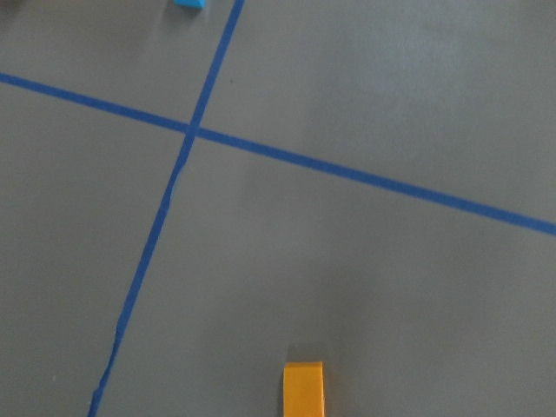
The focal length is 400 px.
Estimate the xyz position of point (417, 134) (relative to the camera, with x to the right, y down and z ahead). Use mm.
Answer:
(123, -65, 356)

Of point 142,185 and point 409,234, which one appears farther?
point 142,185

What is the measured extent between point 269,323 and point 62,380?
0.196 m

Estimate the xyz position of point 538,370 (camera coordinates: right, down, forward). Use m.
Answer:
(0.207, 0.131, 0.319)

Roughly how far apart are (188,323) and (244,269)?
69 millimetres

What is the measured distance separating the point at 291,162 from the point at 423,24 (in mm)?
177

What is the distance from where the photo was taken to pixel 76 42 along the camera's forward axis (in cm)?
40.9

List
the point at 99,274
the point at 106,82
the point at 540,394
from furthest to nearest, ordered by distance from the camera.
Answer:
the point at 106,82, the point at 99,274, the point at 540,394

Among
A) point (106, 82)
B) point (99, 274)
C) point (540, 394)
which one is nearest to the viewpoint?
point (540, 394)

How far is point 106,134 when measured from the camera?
0.391 m

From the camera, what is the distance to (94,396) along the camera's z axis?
357 millimetres

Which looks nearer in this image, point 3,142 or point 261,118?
point 261,118

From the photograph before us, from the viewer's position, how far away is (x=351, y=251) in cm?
34.9

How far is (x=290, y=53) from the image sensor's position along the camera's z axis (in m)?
0.381

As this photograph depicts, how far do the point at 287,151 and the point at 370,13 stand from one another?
6.02 inches

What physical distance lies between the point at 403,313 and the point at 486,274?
0.076 m

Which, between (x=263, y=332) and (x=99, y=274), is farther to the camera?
(x=99, y=274)

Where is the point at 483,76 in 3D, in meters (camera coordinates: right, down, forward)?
(0.182, -0.116, 0.356)

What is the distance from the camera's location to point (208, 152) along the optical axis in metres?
0.376

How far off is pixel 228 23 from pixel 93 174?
0.647 feet

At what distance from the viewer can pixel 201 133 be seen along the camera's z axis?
38.0 centimetres

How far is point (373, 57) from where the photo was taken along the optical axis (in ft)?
1.216

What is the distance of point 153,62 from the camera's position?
1.299ft
